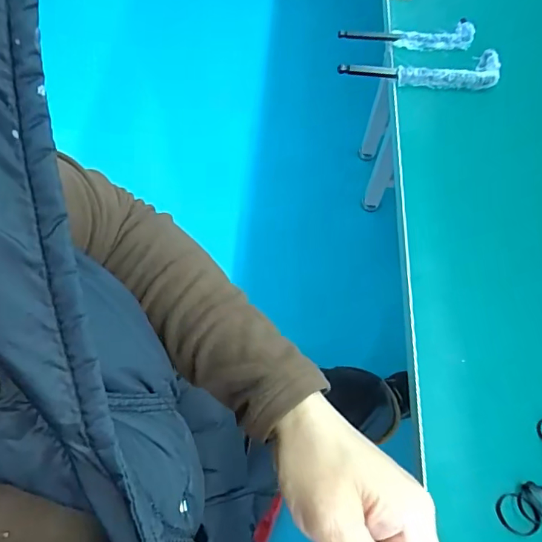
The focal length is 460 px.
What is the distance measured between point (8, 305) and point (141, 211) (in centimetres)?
23.5

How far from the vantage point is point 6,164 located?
0.101m

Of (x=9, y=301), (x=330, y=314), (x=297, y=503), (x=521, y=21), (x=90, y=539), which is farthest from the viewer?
(x=330, y=314)

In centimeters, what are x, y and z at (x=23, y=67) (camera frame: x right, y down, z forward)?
(-5.6, -4.6, 10.3)

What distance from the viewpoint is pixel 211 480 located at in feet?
1.194

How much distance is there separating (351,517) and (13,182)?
19.6cm

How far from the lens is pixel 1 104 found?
102 mm

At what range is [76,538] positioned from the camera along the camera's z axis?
168 mm

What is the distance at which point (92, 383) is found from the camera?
11.1 cm

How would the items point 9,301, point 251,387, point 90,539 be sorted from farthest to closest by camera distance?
point 251,387 > point 90,539 > point 9,301

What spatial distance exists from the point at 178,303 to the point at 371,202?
107.6 cm

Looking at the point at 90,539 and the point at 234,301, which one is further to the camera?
the point at 234,301

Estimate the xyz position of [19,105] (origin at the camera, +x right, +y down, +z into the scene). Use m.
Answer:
(-0.057, -0.037, 0.103)

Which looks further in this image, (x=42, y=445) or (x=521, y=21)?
(x=521, y=21)

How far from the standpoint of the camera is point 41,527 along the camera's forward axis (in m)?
0.162

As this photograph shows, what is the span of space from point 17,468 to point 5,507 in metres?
0.037

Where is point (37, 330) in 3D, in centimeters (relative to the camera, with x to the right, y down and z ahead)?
(-5.4, 1.4, 10.5)

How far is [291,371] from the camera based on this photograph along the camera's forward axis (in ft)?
0.832

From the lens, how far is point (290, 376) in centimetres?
25.1

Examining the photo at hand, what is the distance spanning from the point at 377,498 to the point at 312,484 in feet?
0.101

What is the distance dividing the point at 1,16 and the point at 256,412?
21.0cm

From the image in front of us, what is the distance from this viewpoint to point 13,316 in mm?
101

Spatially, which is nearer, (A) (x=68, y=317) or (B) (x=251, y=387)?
(A) (x=68, y=317)
